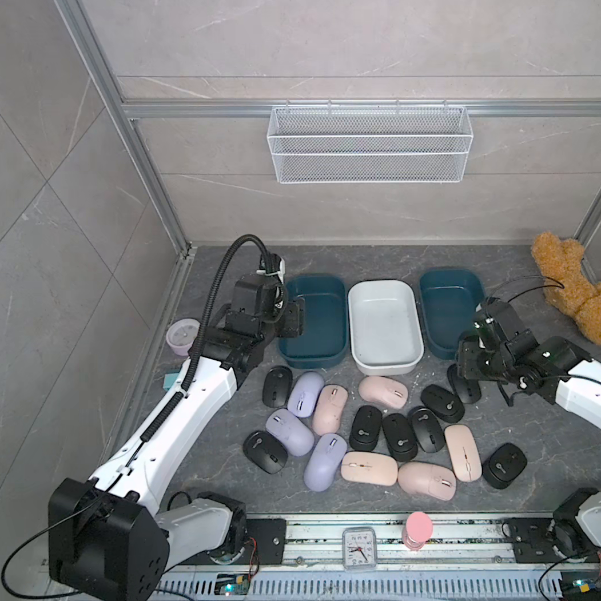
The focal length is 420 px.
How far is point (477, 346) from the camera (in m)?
0.735
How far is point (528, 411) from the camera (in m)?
0.915
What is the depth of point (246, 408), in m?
0.920
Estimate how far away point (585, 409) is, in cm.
52.1
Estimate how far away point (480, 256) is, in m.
1.213
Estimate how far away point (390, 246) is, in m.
1.239
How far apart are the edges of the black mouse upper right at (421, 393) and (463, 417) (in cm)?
10.0
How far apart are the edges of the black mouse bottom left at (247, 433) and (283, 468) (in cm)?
10.1
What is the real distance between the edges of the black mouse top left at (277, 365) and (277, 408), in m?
0.093
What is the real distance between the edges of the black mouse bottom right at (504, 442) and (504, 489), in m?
0.089
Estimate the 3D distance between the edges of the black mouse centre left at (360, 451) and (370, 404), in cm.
9.5
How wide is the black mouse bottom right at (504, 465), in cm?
9.1
